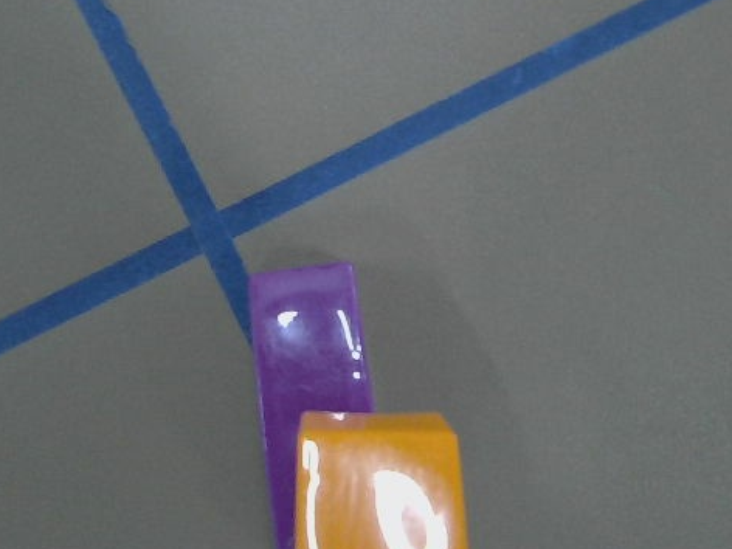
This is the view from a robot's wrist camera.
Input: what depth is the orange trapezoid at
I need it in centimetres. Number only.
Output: 14.3
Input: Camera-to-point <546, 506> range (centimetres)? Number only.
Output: 23.1
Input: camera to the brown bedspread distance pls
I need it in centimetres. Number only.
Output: can't see any brown bedspread
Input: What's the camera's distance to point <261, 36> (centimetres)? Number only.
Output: 22.7
